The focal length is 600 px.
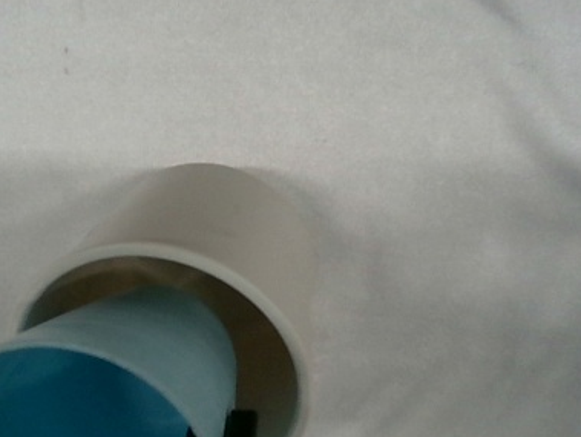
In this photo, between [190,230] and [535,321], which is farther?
[535,321]

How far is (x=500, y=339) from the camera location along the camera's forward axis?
0.274 m

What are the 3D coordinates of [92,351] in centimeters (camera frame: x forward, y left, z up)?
(13.1, 4.4, -3.0)

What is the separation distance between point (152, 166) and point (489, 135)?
14.6 centimetres

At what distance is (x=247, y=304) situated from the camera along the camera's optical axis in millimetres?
214

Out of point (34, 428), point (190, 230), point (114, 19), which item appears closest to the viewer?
point (34, 428)

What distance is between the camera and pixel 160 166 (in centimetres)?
25.5

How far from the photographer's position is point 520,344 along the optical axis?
275 mm

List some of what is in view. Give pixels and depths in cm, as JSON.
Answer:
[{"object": "white mug", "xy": [227, 261], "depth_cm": 20.3}]

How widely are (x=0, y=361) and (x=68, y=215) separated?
101 mm

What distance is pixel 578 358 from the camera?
10.92 inches

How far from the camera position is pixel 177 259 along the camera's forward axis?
0.198 meters

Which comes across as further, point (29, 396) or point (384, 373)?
point (384, 373)

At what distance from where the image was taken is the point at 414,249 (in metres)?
0.266

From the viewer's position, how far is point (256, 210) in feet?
0.767

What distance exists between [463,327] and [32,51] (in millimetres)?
223

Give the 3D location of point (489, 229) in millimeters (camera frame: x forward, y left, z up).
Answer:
(266, -88, -5)

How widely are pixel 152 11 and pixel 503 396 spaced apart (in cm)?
23.3
